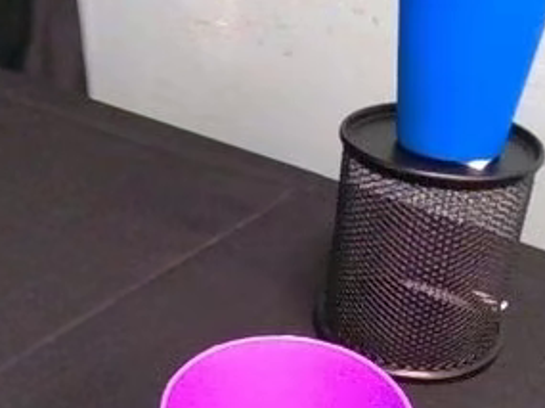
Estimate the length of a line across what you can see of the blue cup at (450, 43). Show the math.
Real span ≈ 4.9 cm
Endpoints: (400, 41), (536, 48)
Span in pixels = √((536 - 400)² + (48 - 41)²) = 136 px
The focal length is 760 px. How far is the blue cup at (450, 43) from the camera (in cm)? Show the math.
Depth = focal length × real span / span in pixels = 760 × 4.9 / 136 = 27.4 cm
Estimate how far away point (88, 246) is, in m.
0.422
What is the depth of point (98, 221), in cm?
44.8
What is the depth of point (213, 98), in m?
0.938
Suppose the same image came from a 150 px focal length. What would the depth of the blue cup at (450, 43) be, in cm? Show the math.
Depth = focal length × real span / span in pixels = 150 × 4.9 / 136 = 5.4 cm
